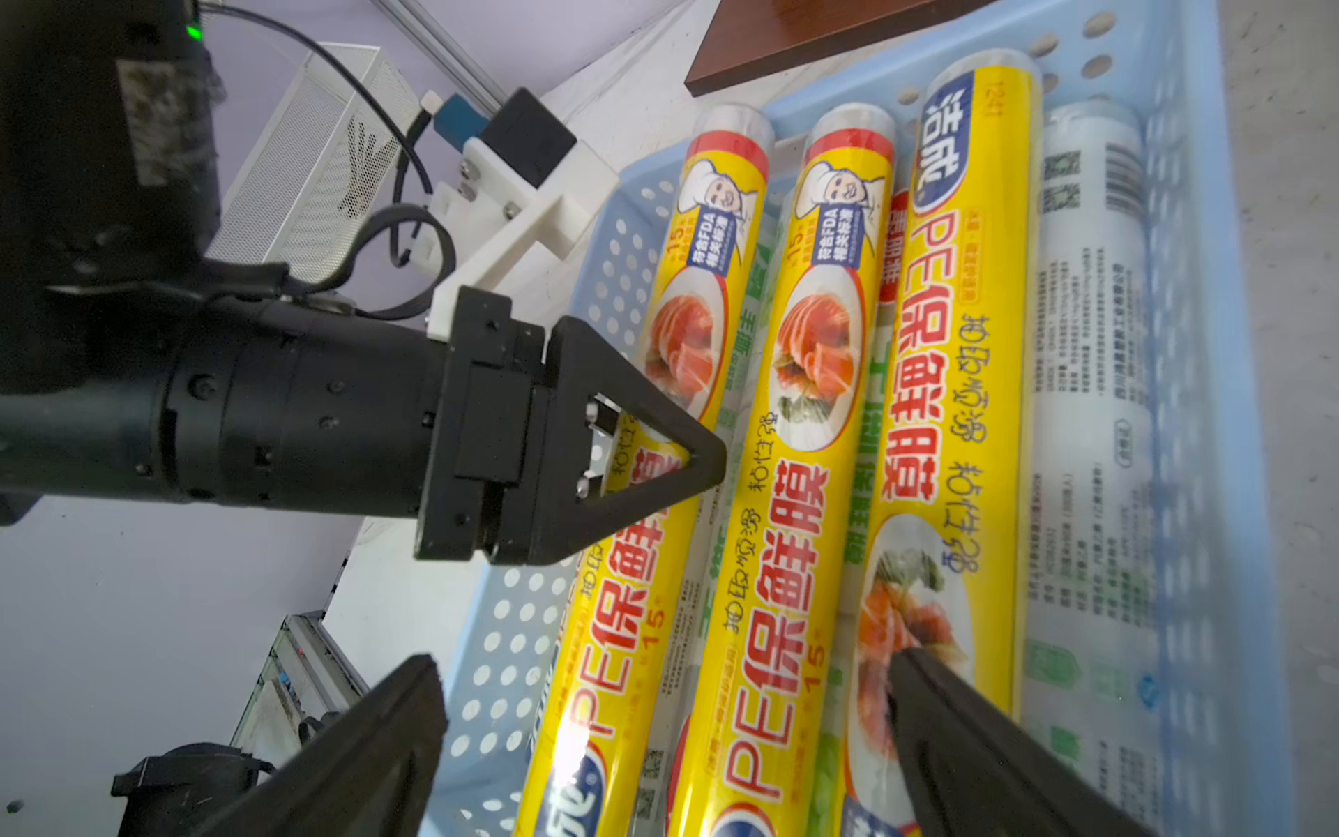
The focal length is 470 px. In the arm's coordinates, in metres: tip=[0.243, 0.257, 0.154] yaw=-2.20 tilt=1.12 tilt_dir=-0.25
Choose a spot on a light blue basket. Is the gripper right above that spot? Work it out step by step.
Light blue basket: pixel (1217, 435)
Spot straight below the gripper: (794, 687)
Error right in the picture ≈ 0.104 m
Error up in the picture ≈ 0.042 m
Picture right, in the arm's axes = (cos(yaw), sin(yaw)) = (cos(-2.20), sin(-2.20)) = (-0.589, -0.808)
Picture up, in the arm's axes = (-sin(yaw), cos(yaw)) = (0.808, -0.589)
Move = error right · picture right + error up · picture up = 0.104 · (-0.589, -0.808) + 0.042 · (0.808, -0.589) = (-0.027, -0.109) m
Goal = tip + move = (0.243, 0.257) + (-0.027, -0.109) = (0.216, 0.148) m
Length of the move = √((-0.027)² + (-0.109)²) = 0.112 m
Lined up (within 0.02 m)? 0.112 ≥ 0.02, so no
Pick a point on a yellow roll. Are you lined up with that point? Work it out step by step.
Yellow roll: pixel (713, 240)
Spot straight below the gripper: (794, 687)
Error right in the picture ≈ -0.005 m
Error up in the picture ≈ 0.160 m
Picture right, in the arm's axes = (cos(yaw), sin(yaw)) = (cos(-2.20), sin(-2.20)) = (-0.589, -0.808)
Picture up, in the arm's axes = (-sin(yaw), cos(yaw)) = (0.808, -0.589)
Move = error right · picture right + error up · picture up = -0.005 · (-0.589, -0.808) + 0.160 · (0.808, -0.589) = (0.132, -0.090) m
Goal = tip + move = (0.243, 0.257) + (0.132, -0.090) = (0.375, 0.167) m
Length of the move = √(0.132² + (-0.090)²) = 0.160 m
Lined up (within 0.02 m)? 0.160 ≥ 0.02, so no
